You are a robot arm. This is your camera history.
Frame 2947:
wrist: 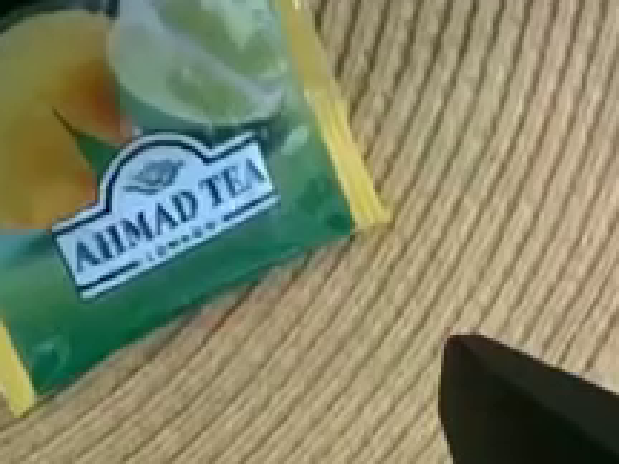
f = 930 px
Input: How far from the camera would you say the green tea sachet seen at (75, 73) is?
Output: 12.4 cm
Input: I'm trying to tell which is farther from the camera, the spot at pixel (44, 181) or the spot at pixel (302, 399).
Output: the spot at pixel (302, 399)
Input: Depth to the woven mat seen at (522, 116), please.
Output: 16.5 cm
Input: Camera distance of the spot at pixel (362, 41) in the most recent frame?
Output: 14.8 cm
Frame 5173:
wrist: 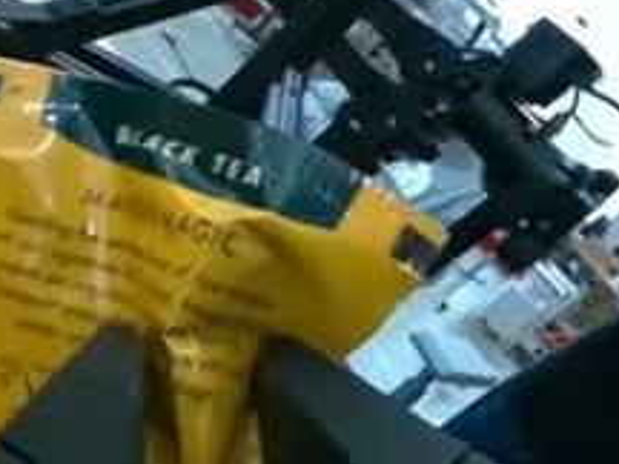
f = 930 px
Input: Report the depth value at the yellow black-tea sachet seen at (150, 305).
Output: 10.2 cm
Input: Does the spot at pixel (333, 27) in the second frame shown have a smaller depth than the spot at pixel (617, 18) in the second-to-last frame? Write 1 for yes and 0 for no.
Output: 0
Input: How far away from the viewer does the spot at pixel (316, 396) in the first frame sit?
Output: 15.7 cm
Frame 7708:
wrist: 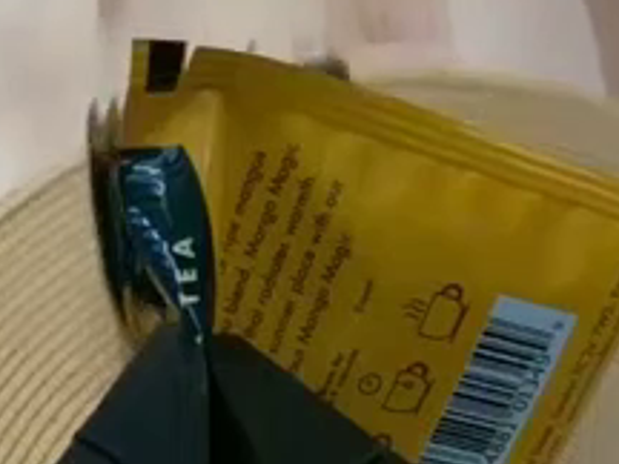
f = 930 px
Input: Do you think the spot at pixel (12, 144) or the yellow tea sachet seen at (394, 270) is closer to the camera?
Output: the yellow tea sachet seen at (394, 270)
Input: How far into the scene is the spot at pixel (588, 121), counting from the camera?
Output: 31.2 cm
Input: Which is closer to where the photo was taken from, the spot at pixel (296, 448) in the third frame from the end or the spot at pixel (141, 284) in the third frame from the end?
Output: the spot at pixel (141, 284) in the third frame from the end
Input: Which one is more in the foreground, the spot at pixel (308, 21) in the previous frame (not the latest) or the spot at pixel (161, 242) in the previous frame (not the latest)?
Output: the spot at pixel (161, 242) in the previous frame (not the latest)
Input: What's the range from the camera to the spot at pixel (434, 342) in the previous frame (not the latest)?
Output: 168.1 cm
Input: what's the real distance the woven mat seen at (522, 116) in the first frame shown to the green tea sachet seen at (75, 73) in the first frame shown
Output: 7.8 cm
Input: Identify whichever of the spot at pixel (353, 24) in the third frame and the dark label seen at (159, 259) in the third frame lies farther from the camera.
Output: the spot at pixel (353, 24) in the third frame
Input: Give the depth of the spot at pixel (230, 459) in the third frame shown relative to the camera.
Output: 8.5 cm
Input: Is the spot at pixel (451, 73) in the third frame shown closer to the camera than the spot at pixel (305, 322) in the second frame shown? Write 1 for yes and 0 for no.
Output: 0
